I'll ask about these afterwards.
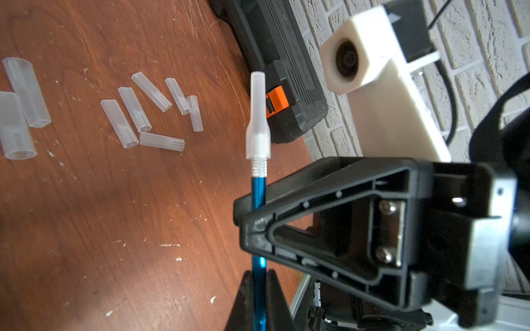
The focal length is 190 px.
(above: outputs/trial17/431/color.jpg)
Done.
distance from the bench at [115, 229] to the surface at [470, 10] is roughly 0.690 m
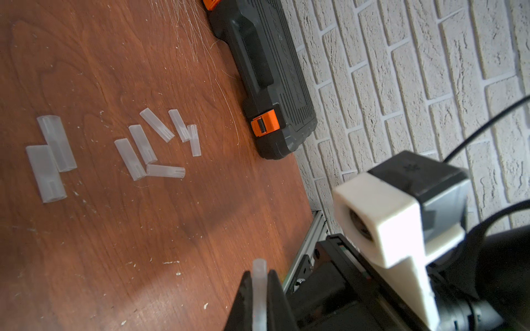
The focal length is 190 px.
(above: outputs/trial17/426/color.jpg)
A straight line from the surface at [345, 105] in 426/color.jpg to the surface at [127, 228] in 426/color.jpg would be 0.578 m long.
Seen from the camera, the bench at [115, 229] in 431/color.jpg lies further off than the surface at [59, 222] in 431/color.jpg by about 0.022 m.
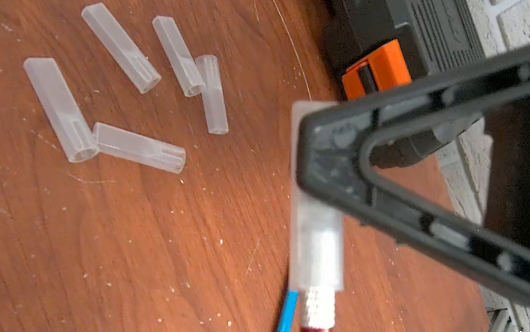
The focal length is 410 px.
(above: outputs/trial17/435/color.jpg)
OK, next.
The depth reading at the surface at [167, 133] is 0.230 m.
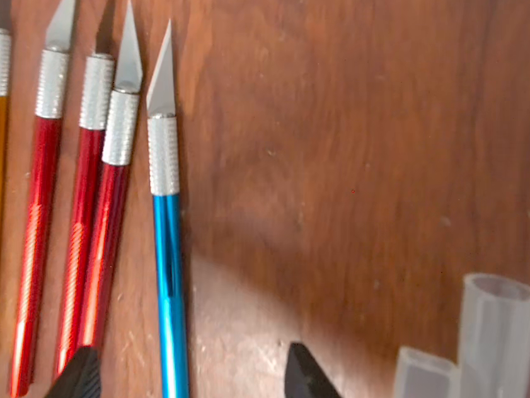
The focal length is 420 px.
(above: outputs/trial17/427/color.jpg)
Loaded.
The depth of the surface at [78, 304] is 0.135 m.
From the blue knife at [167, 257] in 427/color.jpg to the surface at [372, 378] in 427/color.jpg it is 0.059 m.
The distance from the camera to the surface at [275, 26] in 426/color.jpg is 0.426 m.
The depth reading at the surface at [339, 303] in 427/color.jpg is 0.115 m.
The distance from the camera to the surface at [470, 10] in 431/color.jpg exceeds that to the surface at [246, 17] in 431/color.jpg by 0.058 m.
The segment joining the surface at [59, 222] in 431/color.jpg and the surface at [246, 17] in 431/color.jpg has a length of 0.364 m.
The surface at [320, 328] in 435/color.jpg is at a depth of 0.077 m.
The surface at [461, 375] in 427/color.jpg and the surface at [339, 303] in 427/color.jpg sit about 0.028 m from each other.
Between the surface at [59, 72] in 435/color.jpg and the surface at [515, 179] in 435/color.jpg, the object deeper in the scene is the surface at [59, 72] in 435/color.jpg.
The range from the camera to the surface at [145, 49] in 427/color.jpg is 0.116 m.
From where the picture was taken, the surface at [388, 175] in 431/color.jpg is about 0.087 m away.
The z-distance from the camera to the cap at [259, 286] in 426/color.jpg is 0.078 m.
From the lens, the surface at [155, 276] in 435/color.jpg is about 0.195 m away.
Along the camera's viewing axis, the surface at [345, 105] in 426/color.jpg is 0.549 m out.
